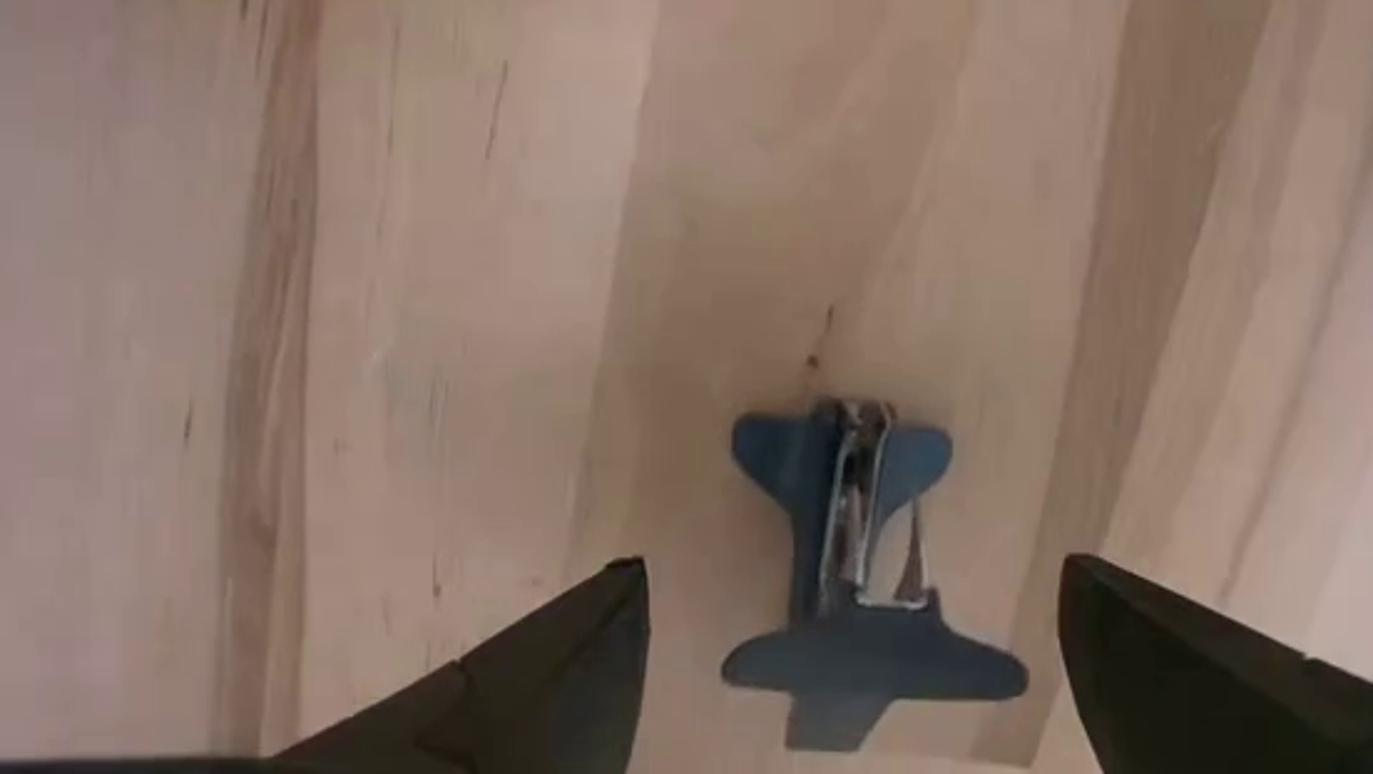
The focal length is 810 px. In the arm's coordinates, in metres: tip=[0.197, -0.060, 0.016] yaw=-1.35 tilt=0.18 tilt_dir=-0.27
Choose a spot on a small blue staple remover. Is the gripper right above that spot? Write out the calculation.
Small blue staple remover: at (851, 578)
Where the gripper would land: (835, 536)
Offset right in the image ≈ 0.002 m
Offset up in the image ≈ -0.008 m
Image right, in the arm's axes = (cos(yaw), sin(yaw)) = (cos(-1.35), sin(-1.35)) = (0.219, -0.976)
Image up, in the arm's axes = (-sin(yaw), cos(yaw)) = (0.976, 0.219)
Move = offset right × image right + offset up × image up = 0.002 × (0.219, -0.976) + (-0.008) × (0.976, 0.219) = (-0.007, -0.004) m
Target = tip + move = (0.197, -0.060) + (-0.007, -0.004) = (0.190, -0.064) m
Distance to move = √((-0.007)² + (-0.004)²) = 0.008 m
Lined up (within 0.02 m)? 0.008 < 0.02, so yes
